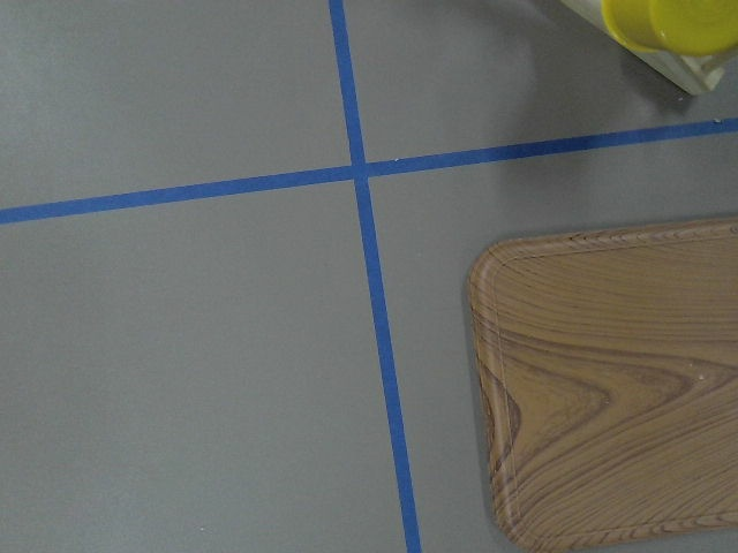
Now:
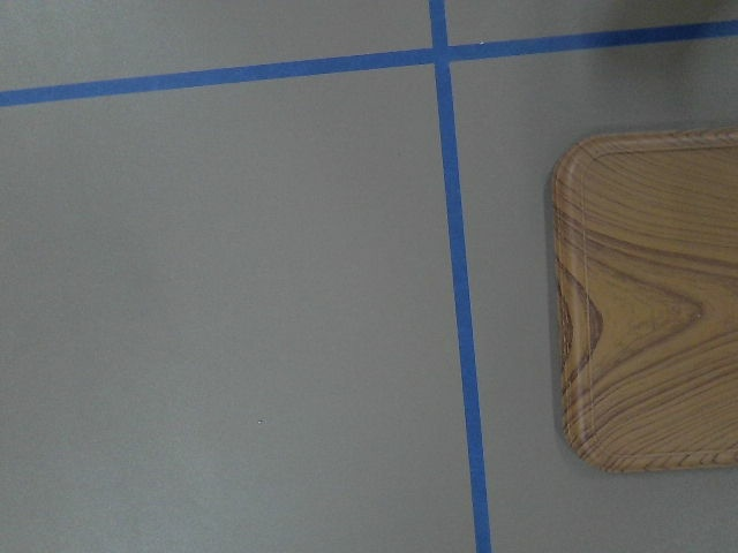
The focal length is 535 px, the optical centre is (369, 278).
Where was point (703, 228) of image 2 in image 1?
[605, 322]
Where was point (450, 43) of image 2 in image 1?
[367, 160]
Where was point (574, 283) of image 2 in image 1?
[493, 379]
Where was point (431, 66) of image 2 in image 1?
[351, 182]
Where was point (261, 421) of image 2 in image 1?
[203, 528]
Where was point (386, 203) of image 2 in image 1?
[316, 310]
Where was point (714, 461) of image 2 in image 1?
[632, 536]
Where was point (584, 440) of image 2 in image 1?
[512, 526]
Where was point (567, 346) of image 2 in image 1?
[491, 437]
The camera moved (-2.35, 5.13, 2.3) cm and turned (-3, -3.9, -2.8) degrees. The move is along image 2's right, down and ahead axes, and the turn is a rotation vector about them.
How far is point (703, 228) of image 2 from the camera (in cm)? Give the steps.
Match in image 1: (605, 322)
Lens distortion: small
Without the rotation = (605, 322) rotated by (3, 3.9, 2.8) degrees = (647, 308)
Disparity in y = 308 - 228 = 80 px
Pixels from centre = 308 - 278 = 30 px
Depth = (focal length * move down - pixels from centre * move ahead) / disparity = (535 * 5.13 - 30 * 2.3) / 80 = (2744.55 - 69) / 80 = 2675.55 / 80 = 33.4 cm
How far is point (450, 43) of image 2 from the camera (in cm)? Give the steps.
Match in image 1: (367, 160)
Lens distortion: small
Without the rotation = (367, 160) rotated by (3, 3.9, 2.8) degrees = (410, 131)
Disparity in y = 131 - 43 = 88 px
Pixels from centre = 131 - 278 = -147 px
Depth = (focal length * move down - pixels from centre * move ahead) / disparity = (535 * 5.13 - (-147) * 2.3) / 88 = (2744.55 - (-338.1)) / 88 = 3082.65 / 88 = 35.0 cm
